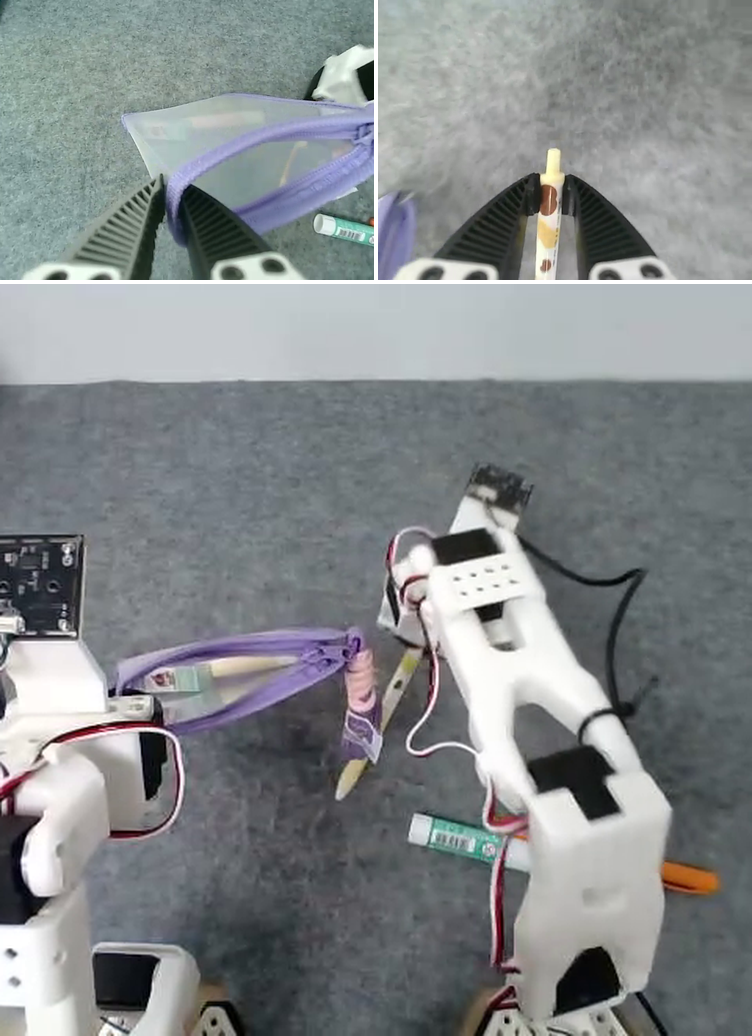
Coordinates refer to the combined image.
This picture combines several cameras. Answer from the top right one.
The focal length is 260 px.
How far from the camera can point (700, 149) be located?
0.13 meters

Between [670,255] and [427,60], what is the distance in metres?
0.17

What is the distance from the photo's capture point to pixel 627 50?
0.408ft

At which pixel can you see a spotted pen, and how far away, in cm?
[548,200], 12.1 cm

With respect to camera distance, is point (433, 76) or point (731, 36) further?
point (433, 76)

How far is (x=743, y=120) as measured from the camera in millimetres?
126

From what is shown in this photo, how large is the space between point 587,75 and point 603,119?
2.3 centimetres

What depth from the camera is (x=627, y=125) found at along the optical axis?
0.439ft

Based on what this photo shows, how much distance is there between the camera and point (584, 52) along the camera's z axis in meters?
0.13

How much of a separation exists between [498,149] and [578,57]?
66 mm

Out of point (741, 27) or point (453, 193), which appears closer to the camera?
point (741, 27)

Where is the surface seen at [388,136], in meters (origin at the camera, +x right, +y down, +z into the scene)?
(-0.106, -0.002, 0.153)

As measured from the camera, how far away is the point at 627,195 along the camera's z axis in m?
0.14

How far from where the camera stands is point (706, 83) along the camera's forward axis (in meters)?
0.12

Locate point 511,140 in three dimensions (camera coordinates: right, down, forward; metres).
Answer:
(-0.033, 0.000, 0.144)

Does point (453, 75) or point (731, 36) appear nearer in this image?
point (731, 36)

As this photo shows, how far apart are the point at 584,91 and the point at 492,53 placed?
50 millimetres

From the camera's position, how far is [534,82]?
134 mm
